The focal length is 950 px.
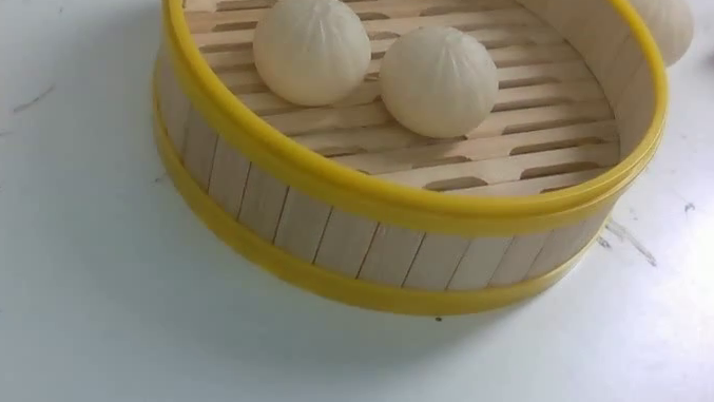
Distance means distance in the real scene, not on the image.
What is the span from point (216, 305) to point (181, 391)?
0.141 ft

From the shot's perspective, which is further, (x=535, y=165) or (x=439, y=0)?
(x=439, y=0)

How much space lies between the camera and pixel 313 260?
1.241 ft

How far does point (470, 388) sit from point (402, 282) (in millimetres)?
51

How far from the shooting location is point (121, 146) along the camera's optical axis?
0.42 metres

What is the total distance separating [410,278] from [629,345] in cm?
10.9

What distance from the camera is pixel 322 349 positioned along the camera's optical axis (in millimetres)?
374

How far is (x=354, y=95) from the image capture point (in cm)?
42.7

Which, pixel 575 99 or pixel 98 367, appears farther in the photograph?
pixel 575 99

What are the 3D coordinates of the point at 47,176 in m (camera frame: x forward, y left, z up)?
(0.395, 0.130, 0.011)

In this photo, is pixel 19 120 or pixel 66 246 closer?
pixel 66 246

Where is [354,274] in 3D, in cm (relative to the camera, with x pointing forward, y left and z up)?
(37.9, 0.1, -2.9)

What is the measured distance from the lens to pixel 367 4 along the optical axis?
0.48 metres

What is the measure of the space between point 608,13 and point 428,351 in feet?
0.63

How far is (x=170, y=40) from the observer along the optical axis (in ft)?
1.25

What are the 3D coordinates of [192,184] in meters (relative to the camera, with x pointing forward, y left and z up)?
(0.398, 0.069, 0.007)

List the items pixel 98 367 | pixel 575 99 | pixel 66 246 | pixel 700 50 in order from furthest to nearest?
pixel 700 50
pixel 575 99
pixel 66 246
pixel 98 367

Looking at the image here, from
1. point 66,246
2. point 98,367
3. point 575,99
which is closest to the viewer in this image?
point 98,367

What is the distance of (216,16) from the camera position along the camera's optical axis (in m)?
0.44

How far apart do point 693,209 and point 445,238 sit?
19.1cm

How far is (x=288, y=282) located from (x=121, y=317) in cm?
7.1

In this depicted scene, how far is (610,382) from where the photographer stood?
402mm

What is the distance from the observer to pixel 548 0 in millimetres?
494
